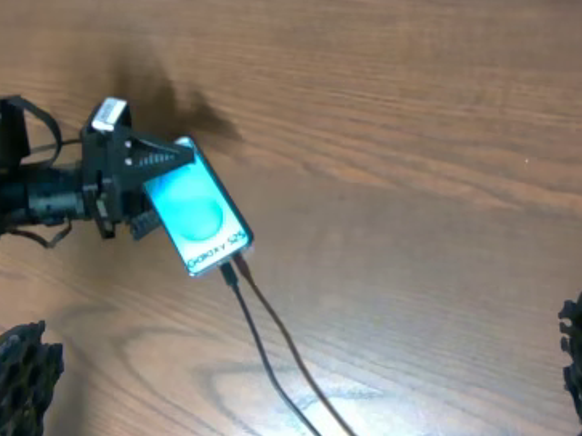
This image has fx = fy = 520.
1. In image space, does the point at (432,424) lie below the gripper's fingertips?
yes
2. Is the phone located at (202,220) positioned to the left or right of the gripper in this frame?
left
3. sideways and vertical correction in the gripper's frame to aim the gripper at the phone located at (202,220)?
8.3cm to the left; 18.4cm down
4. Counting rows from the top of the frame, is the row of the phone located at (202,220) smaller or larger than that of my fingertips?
smaller
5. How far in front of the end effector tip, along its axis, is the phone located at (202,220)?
~35.2cm
